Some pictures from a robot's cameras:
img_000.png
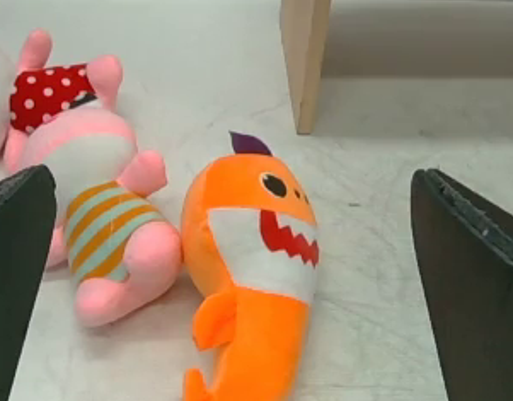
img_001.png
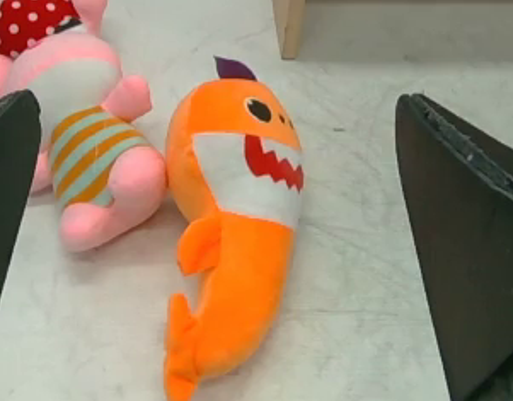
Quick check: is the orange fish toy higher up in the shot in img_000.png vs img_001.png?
no
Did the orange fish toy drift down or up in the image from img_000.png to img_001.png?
up
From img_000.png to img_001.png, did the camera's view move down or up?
down
